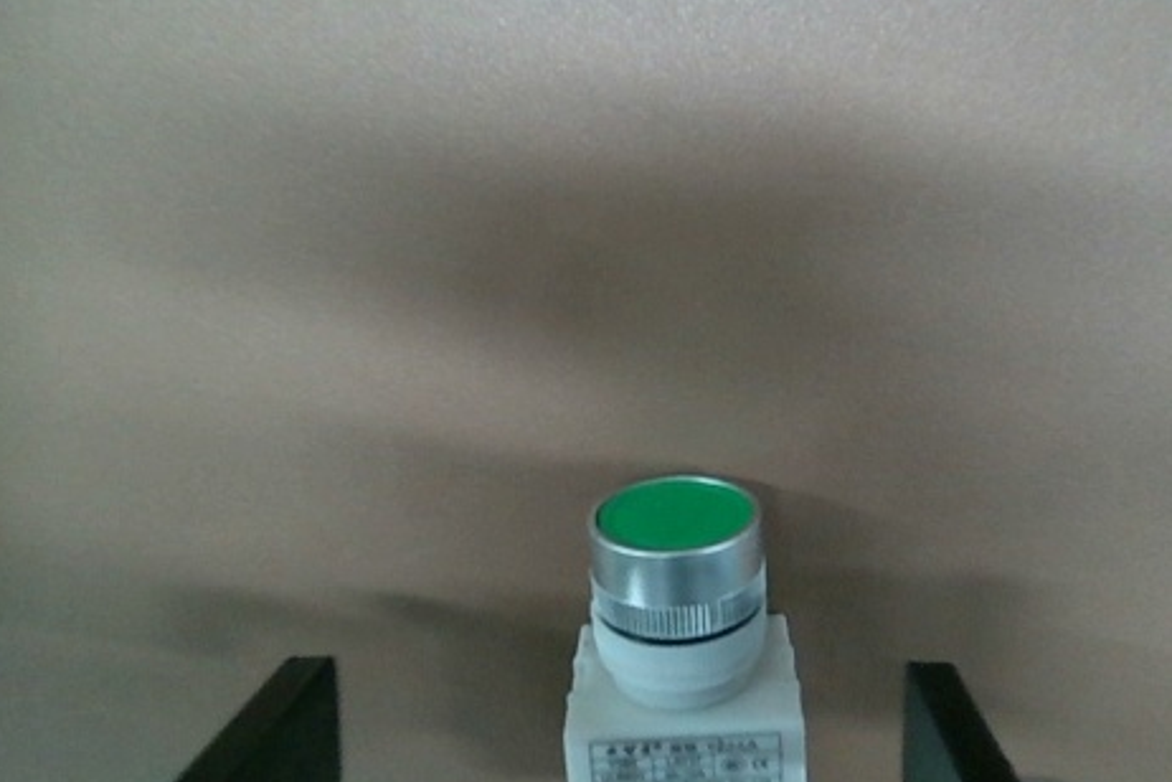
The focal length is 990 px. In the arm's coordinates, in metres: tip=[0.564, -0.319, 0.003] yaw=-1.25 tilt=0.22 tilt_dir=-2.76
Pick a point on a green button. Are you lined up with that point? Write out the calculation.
Green button: at (678, 684)
Going straight down, the gripper lands at: (623, 685)
Error right in the image ≈ 0.010 m
Error up in the image ≈ 0.007 m
Image right, in the arm's axes = (cos(yaw), sin(yaw)) = (cos(-1.25), sin(-1.25)) = (0.315, -0.949)
Image up, in the arm's axes = (-sin(yaw), cos(yaw)) = (0.949, 0.315)
Move = error right * image right + error up * image up = 0.010 * (0.315, -0.949) + 0.007 * (0.949, 0.315) = (0.010, -0.007) m
New position = tip + move = (0.564, -0.319) + (0.010, -0.007) = (0.574, -0.326) m
Length of the move = sqrt(0.010^2 + (-0.007)^2) = 0.012 m
Lined up (within 0.02 m)? 0.012 < 0.02, so yes
